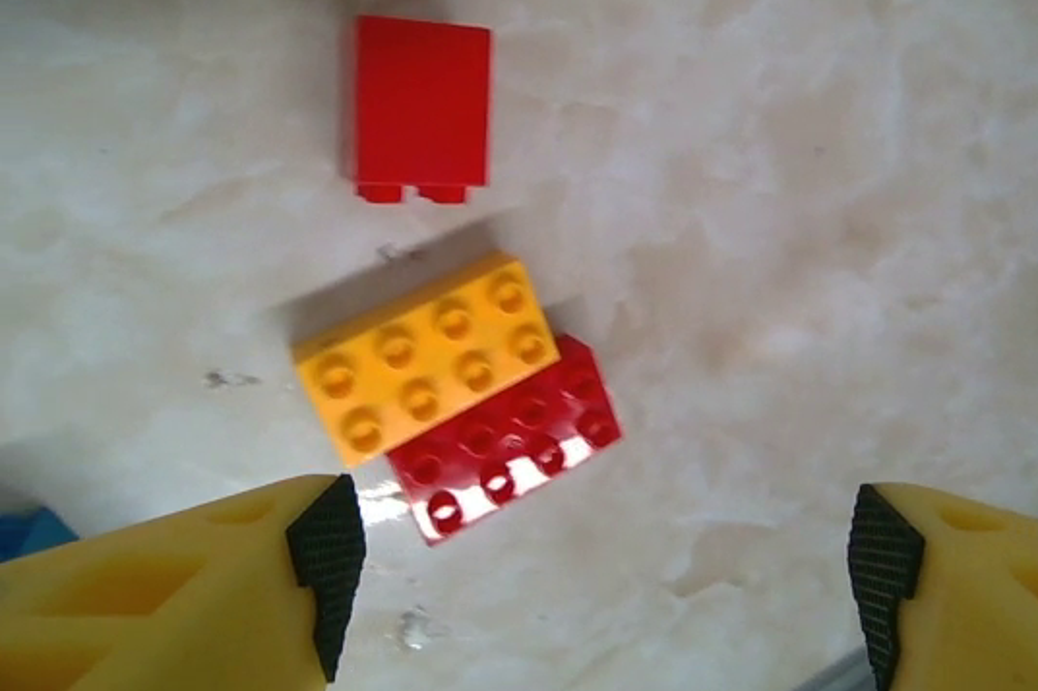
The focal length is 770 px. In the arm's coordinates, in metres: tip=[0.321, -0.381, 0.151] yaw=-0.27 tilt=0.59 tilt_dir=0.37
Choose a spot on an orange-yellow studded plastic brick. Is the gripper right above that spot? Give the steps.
Orange-yellow studded plastic brick: pixel (425, 355)
Where the gripper would land: (394, 324)
Offset right in the image: about 0.007 m
Offset up in the image: about -0.008 m
Image right, in the arm's axes = (cos(yaw), sin(yaw)) = (cos(-0.27), sin(-0.27)) = (0.964, -0.267)
Image up, in the arm's axes = (-sin(yaw), cos(yaw)) = (0.267, 0.964)
Move = offset right * image right + offset up * image up = 0.007 * (0.964, -0.267) + (-0.008) * (0.267, 0.964) = (0.005, -0.010) m
Target = tip + move = (0.321, -0.381) + (0.005, -0.010) = (0.326, -0.391) m
Length of the move = sqrt(0.005^2 + (-0.010)^2) = 0.011 m
Lined up (within 0.02 m)? 0.011 < 0.02, so yes
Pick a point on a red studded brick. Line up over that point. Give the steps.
Red studded brick: pixel (508, 440)
Where the gripper would land: (394, 324)
Offset right in the image: about 0.030 m
Offset up in the image: about -0.035 m
Image right, in the arm's axes = (cos(yaw), sin(yaw)) = (cos(-0.27), sin(-0.27)) = (0.964, -0.267)
Image up, in the arm's axes = (-sin(yaw), cos(yaw)) = (0.267, 0.964)
Move = offset right * image right + offset up * image up = 0.030 * (0.964, -0.267) + (-0.035) * (0.267, 0.964) = (0.020, -0.042) m
Target = tip + move = (0.321, -0.381) + (0.020, -0.042) = (0.341, -0.423) m
Length of the move = sqrt(0.020^2 + (-0.042)^2) = 0.047 m
Lined up to begin with (within 0.02 m)? 0.047 >= 0.02, so no
